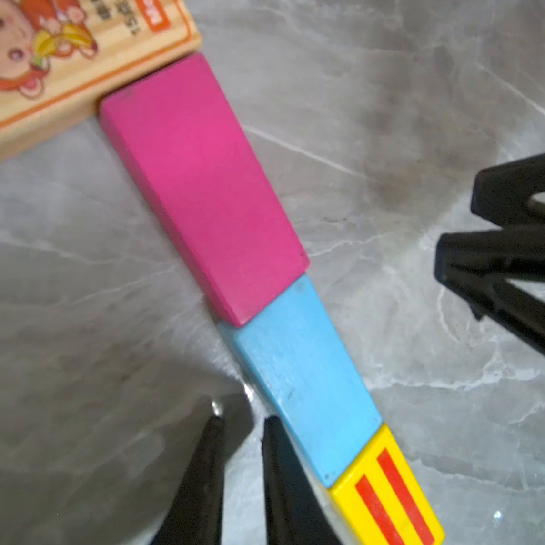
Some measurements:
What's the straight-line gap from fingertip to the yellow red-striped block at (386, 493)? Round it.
6 centimeters
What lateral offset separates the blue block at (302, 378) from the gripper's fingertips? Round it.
right by 2 centimeters
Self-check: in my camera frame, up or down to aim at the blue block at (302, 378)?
up
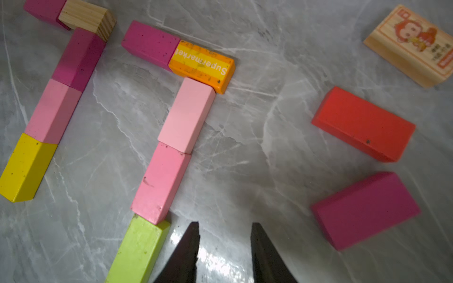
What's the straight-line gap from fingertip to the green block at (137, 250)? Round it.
9 centimeters
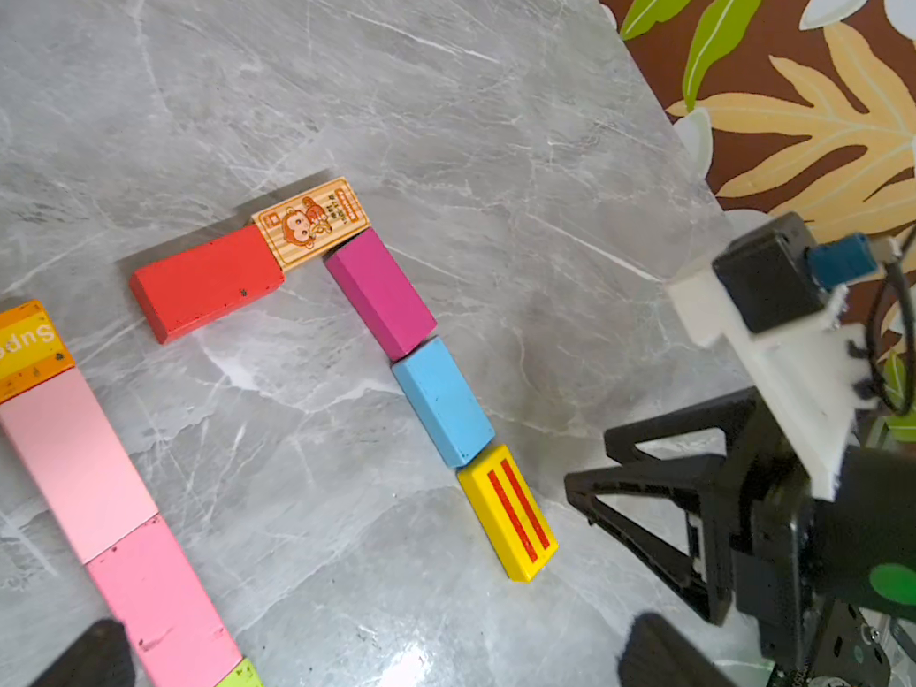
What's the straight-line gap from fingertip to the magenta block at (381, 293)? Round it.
22 centimeters
